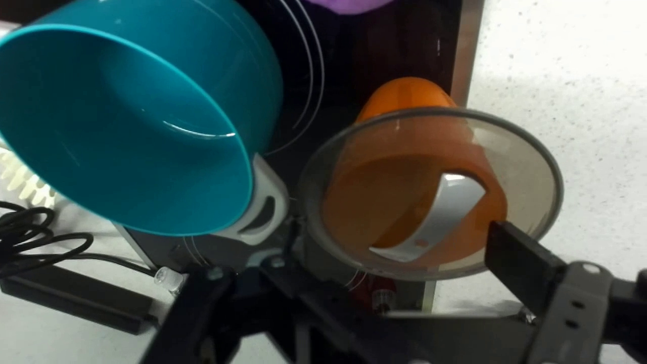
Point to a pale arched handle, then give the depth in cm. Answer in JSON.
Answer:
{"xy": [429, 220], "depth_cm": 14.9}

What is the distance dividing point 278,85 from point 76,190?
11.8 centimetres

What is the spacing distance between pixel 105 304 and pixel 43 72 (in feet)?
1.188

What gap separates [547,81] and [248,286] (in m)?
0.190

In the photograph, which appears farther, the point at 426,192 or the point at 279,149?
the point at 279,149

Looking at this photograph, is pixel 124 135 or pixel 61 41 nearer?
pixel 61 41

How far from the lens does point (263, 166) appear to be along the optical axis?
16.0 centimetres

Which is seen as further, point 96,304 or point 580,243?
point 96,304

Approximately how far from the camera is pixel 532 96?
209 mm

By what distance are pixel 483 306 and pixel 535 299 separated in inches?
11.10

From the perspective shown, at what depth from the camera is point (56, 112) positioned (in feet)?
0.608

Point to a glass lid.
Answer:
(515, 167)

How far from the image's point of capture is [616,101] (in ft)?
0.671

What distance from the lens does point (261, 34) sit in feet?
0.595

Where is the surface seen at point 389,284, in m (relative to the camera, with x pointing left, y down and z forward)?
(-0.064, 0.102, 0.370)

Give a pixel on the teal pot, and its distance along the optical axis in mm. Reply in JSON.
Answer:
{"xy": [247, 66], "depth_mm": 162}

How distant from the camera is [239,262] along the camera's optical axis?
1.235 ft

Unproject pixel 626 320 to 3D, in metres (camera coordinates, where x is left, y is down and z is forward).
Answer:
(-0.091, 0.042, 0.112)

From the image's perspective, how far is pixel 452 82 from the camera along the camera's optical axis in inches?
8.07

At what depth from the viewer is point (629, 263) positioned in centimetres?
29.9
